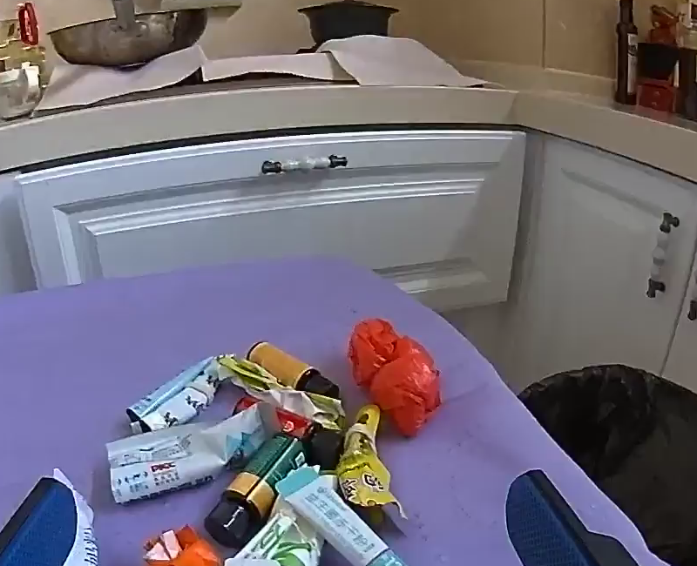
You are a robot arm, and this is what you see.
* **the spot at pixel (600, 405) or the spot at pixel (528, 344) nearer camera:** The spot at pixel (600, 405)
* **the spot at pixel (436, 252) to the spot at pixel (415, 372) dist:** 22.9 inches
* **the spot at pixel (179, 26) depth (from camera):** 33.0 inches
* **the spot at pixel (436, 252) camera distance:** 34.4 inches
